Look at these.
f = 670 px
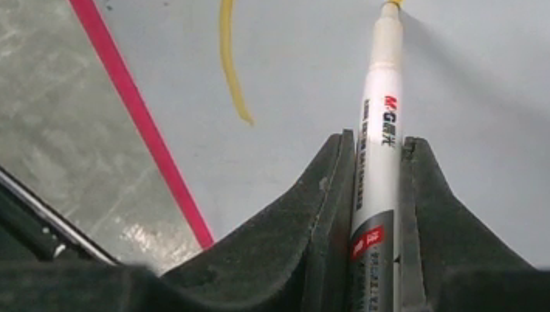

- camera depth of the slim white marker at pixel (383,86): 144 millimeters
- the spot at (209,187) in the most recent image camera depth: 226 millimeters
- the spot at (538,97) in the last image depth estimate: 189 millimeters
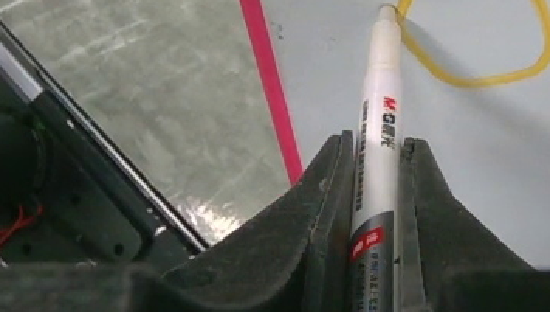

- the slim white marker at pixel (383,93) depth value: 146 millimeters
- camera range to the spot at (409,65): 179 millimeters
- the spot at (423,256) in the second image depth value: 81 millimeters
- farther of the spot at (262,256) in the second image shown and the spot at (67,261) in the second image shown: the spot at (67,261) in the second image shown
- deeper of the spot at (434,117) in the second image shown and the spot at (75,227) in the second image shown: the spot at (75,227) in the second image shown
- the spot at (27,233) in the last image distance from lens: 437 millimeters
